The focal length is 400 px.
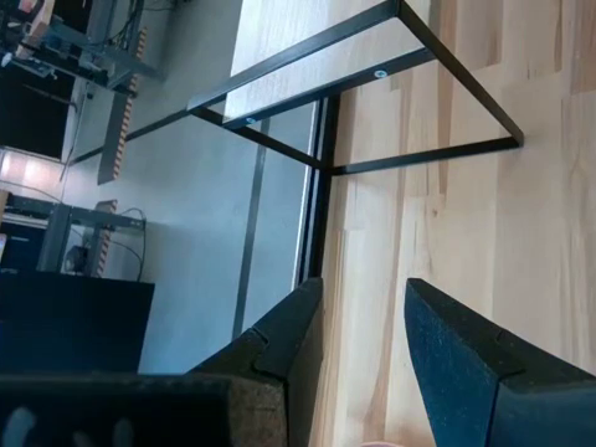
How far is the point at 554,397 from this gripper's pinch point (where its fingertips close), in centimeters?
6.4

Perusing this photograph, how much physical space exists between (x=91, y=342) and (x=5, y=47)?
105.22 inches

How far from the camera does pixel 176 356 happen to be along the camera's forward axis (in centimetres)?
231.4

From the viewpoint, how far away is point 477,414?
6.3 cm

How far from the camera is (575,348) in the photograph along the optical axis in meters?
0.250

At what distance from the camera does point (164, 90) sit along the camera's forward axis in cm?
312.2

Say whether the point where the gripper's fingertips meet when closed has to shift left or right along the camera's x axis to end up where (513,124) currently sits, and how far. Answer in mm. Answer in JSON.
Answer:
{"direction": "right", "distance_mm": 140}

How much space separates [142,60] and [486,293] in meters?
3.773

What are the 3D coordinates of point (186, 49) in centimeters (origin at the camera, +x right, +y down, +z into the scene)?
(-79.2, -125.6, 296.8)

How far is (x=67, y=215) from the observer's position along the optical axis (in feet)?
9.208

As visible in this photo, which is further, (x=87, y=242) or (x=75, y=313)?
(x=87, y=242)

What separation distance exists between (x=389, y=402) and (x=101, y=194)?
3.962m

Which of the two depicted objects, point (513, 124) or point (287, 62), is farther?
point (513, 124)

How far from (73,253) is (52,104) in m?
2.114

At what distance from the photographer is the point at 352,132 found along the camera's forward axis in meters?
0.446

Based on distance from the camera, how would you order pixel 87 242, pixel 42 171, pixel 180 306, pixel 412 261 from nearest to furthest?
pixel 412 261
pixel 180 306
pixel 87 242
pixel 42 171

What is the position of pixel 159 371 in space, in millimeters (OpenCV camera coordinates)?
(-805, 870, 2415)

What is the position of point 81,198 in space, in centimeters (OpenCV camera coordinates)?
(-218.4, -25.8, 426.0)

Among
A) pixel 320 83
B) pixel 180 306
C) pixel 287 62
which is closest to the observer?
pixel 287 62

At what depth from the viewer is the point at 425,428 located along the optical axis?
0.315 meters

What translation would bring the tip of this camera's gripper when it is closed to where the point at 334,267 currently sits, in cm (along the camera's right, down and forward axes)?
(2.0, 2.6, 31.5)

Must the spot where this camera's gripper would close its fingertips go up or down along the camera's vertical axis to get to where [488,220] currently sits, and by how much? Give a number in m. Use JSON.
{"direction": "up", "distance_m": 0.023}

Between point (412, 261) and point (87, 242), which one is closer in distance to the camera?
point (412, 261)

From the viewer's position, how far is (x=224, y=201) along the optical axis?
7.491 ft

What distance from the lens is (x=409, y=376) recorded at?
33.6cm

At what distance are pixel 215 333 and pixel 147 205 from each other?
1.348 m

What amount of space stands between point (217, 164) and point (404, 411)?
221.2 centimetres
